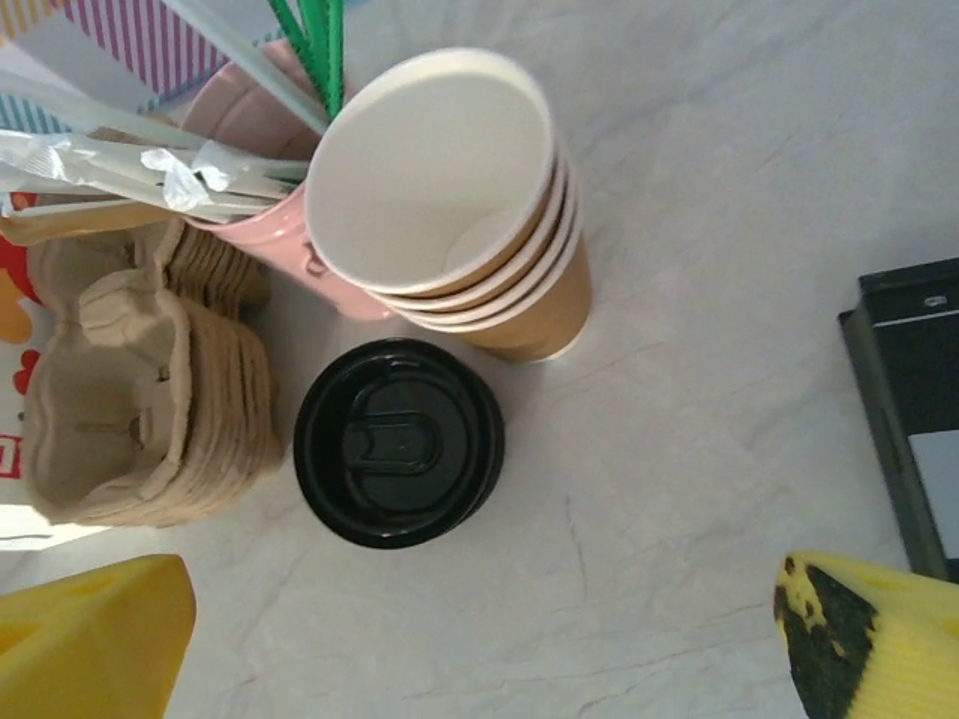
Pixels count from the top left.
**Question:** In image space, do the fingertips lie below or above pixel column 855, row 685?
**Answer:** Above

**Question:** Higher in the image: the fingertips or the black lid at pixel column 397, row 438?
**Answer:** The black lid at pixel column 397, row 438

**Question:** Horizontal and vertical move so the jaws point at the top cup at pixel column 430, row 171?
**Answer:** Left 19 mm and up 37 mm

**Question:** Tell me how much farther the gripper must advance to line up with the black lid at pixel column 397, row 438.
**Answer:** 159 mm

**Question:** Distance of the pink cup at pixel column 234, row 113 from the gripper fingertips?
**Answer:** 275 mm

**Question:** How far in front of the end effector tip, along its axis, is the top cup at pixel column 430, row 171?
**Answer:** 177 mm

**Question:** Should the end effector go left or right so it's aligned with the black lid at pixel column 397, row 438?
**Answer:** Left

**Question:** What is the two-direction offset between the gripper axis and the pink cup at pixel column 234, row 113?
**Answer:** Left 119 mm and up 55 mm

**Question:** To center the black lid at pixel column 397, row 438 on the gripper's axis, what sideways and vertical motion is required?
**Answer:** Left 37 mm and down 78 mm

